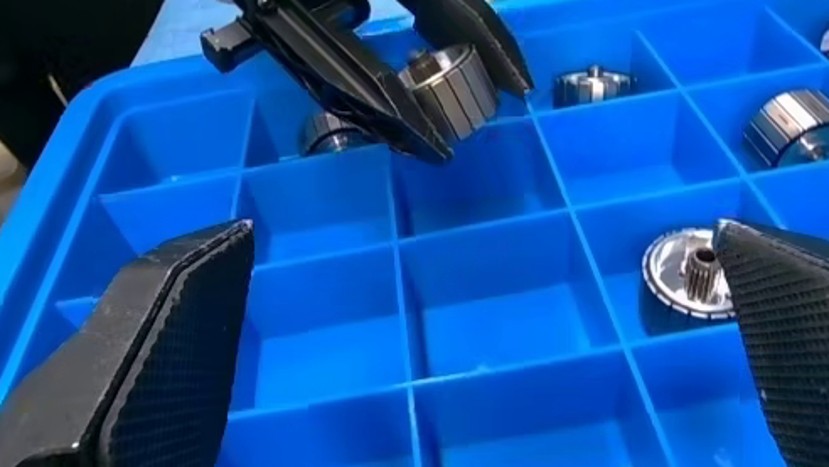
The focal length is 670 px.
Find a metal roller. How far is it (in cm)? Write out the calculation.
Position in the image: (447, 81)
Endpoints: (429, 52), (481, 125)
Size in the image = √((481 - 429)² + (125 - 52)²) = 90 px
Actual size ≈ 2.6 cm
Depth = focal length · actual size / size in the image = 670 · 2.6 / 90 = 19.4 cm
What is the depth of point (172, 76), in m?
0.26
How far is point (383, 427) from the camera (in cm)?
17.0
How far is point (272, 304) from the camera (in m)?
0.21
